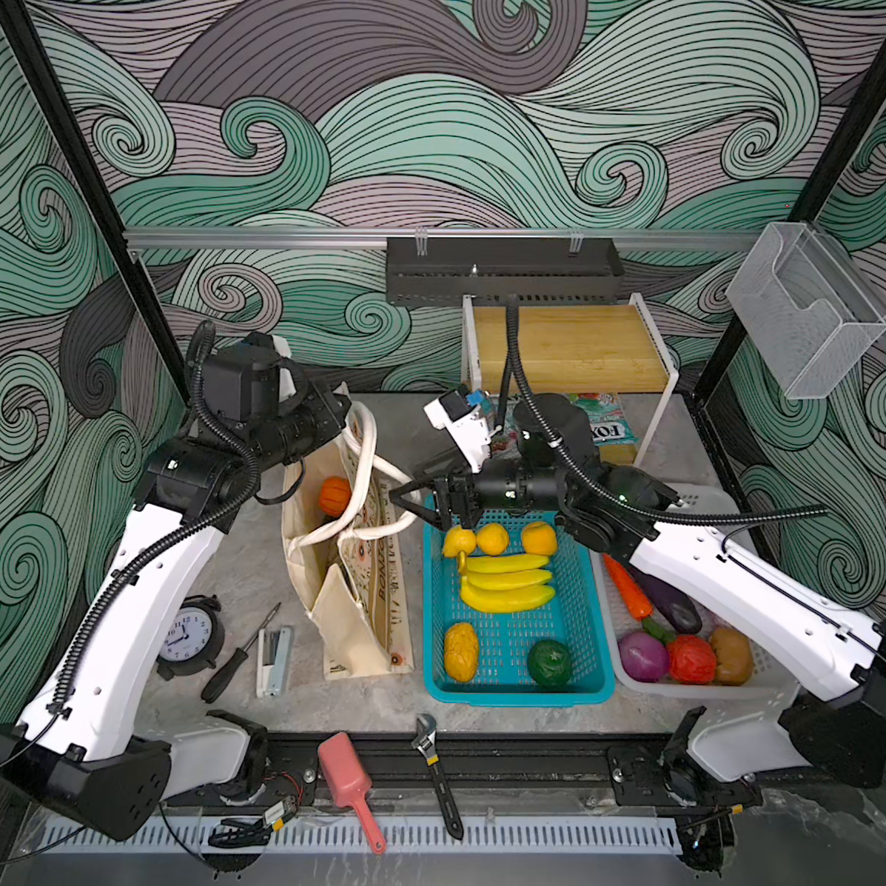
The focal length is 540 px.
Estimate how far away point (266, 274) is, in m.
1.05
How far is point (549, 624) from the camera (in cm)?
89.7
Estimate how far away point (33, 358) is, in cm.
78.3
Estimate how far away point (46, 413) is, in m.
0.81
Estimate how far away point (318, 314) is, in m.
1.12
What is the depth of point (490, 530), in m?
0.96
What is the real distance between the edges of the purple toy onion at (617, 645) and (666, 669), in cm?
7.5
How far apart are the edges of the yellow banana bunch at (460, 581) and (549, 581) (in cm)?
15.1
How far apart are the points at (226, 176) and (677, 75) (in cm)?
71.7
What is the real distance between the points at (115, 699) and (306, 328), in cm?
88.0
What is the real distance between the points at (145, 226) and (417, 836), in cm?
105.7
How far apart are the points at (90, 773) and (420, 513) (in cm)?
35.2
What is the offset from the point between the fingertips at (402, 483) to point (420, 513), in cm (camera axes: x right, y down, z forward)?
2.2, 2.9, -5.0
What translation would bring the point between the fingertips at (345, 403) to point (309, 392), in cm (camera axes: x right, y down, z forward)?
-2.5, -0.4, -10.5
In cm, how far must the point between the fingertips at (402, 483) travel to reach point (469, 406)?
13.6
